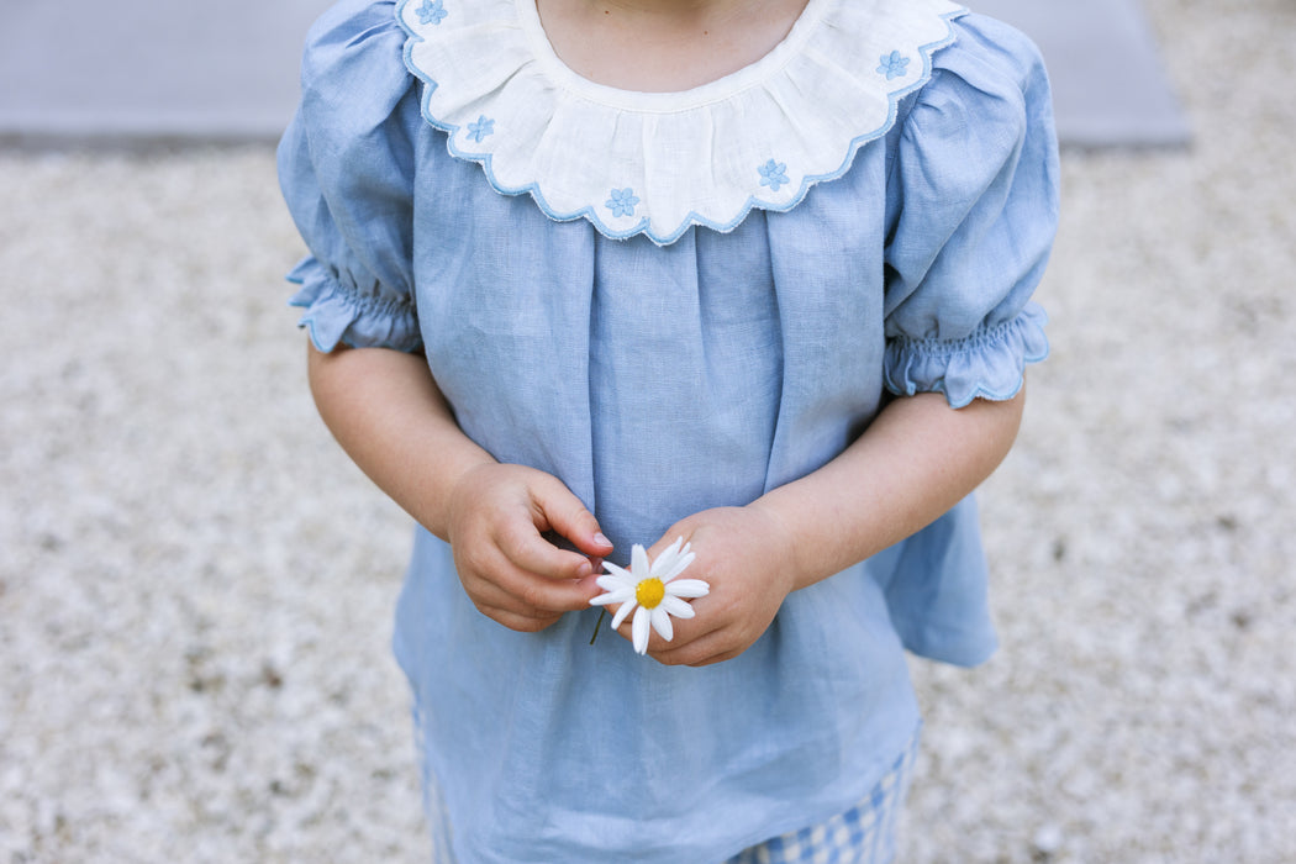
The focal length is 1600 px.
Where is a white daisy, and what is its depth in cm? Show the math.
Pixel: (651, 591)
Endpoints: (612, 618), (695, 556)
Size in the image = √((695 − 612)² + (618 − 556)²) = 104 px
Actual size ≈ 3.9 cm
Depth = focal length × actual size / size in the image = 1600 × 3.9 / 104 = 60.0 cm
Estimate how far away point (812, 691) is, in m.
0.737
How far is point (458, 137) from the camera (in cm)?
63.5
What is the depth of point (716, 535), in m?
0.629
